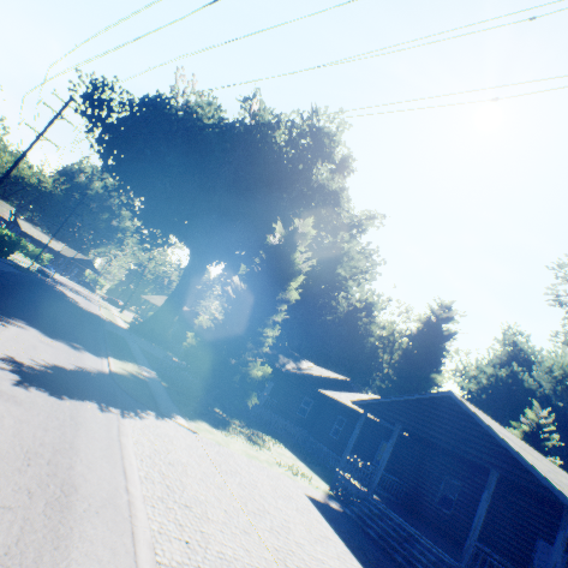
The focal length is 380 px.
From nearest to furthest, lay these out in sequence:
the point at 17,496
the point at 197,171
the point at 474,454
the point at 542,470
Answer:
the point at 17,496
the point at 542,470
the point at 474,454
the point at 197,171

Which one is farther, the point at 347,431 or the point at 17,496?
the point at 347,431

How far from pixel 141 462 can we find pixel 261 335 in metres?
14.1

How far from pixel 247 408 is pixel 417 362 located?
1283 inches

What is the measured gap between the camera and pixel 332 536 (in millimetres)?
13005

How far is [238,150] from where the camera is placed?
36805 millimetres

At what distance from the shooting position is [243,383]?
75.1ft

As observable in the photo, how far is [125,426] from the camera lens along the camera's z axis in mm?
11577

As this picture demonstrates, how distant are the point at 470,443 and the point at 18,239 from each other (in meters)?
50.3

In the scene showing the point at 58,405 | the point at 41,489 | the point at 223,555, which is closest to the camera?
the point at 41,489

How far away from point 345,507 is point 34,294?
25.9 meters

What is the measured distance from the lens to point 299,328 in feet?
190

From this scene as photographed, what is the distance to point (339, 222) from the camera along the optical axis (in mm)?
62710

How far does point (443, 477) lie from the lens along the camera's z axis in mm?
21399

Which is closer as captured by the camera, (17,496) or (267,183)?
(17,496)

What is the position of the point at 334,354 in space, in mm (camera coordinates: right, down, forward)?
(7398, 10279, 57403)

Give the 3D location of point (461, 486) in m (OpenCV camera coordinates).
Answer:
(9.08, 10.31, 20.41)

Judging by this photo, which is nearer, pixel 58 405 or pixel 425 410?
pixel 58 405

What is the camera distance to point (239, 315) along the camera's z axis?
24.2 meters

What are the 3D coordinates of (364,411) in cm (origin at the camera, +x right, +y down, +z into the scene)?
(437, 687, 2140)

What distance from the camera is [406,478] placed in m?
23.1

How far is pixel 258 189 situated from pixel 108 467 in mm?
35018

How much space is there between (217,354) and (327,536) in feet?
43.1
